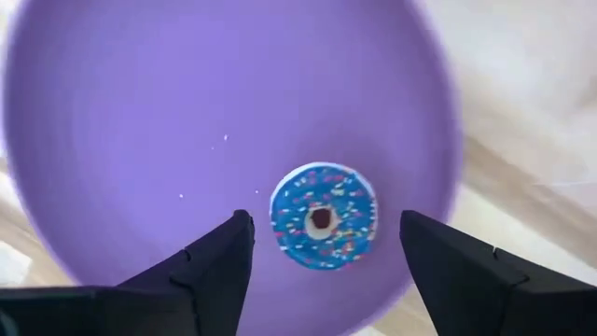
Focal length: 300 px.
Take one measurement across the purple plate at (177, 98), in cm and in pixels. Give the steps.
True size ≈ 18.9 cm
Edges: (11, 168), (458, 168)
Apparent size = 458 - 11 = 447 px
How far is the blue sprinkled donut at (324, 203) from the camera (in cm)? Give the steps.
True size ≈ 5.0 cm
Edges: (324, 162), (324, 269)
Apparent size = 269 - 162 = 107 px
Depth = focal length × true size / apparent size = 300 × 5.0 / 107 = 14.0 cm
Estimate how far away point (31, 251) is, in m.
0.181
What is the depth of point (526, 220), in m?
0.132
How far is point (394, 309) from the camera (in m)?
0.146
